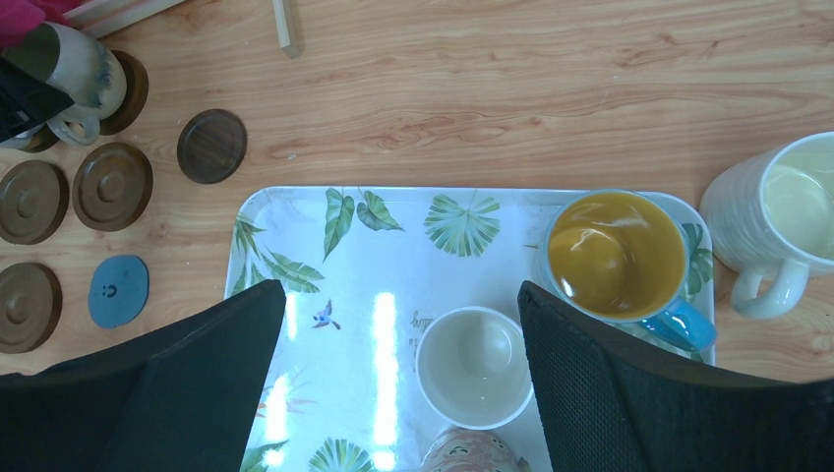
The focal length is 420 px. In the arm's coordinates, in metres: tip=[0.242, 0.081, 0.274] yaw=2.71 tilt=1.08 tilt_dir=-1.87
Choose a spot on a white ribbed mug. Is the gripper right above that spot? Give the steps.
White ribbed mug: at (786, 179)
Spot straight below the gripper: (457, 304)
Offset right in the picture ≈ 0.256 m
Offset up in the picture ≈ 0.101 m
Picture right, in the arm's axes = (cos(yaw), sin(yaw)) = (cos(2.71), sin(2.71)) = (-0.908, 0.418)
Picture up, in the arm's axes = (-sin(yaw), cos(yaw)) = (-0.418, -0.908)
Move = offset right · picture right + offset up · picture up = 0.256 · (-0.908, 0.418) + 0.101 · (-0.418, -0.908) = (-0.275, 0.015) m
Target = tip + move = (0.242, 0.081) + (-0.275, 0.015) = (-0.033, 0.096) m
Distance to move = √((-0.275)² + 0.015²) = 0.275 m
Lined up (within 0.02 m)? 0.275 ≥ 0.02, so no
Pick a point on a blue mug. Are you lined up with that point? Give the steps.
Blue mug: at (615, 255)
Spot straight below the gripper: (457, 304)
Offset right in the picture ≈ 0.123 m
Offset up in the picture ≈ 0.043 m
Picture right, in the arm's axes = (cos(yaw), sin(yaw)) = (cos(2.71), sin(2.71)) = (-0.908, 0.418)
Picture up, in the arm's axes = (-sin(yaw), cos(yaw)) = (-0.418, -0.908)
Move = offset right · picture right + offset up · picture up = 0.123 · (-0.908, 0.418) + 0.043 · (-0.418, -0.908) = (-0.130, 0.012) m
Target = tip + move = (0.242, 0.081) + (-0.130, 0.012) = (0.112, 0.093) m
Distance to move = √((-0.130)² + 0.012²) = 0.131 m
Lined up (within 0.02 m)? 0.131 ≥ 0.02, so no
